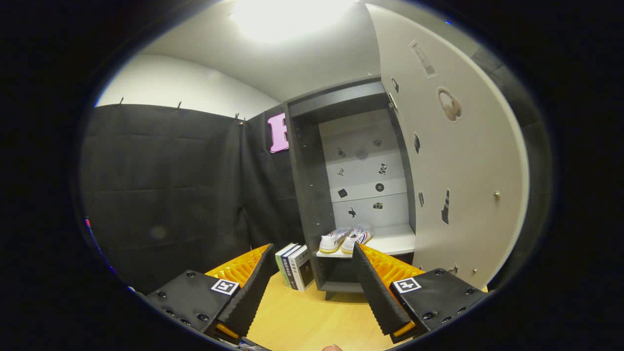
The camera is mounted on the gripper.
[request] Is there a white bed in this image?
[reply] No
[request] Find a pale shelf. Give the pixel, then the depth in cm.
[reply] (396, 243), 43.8 centimeters
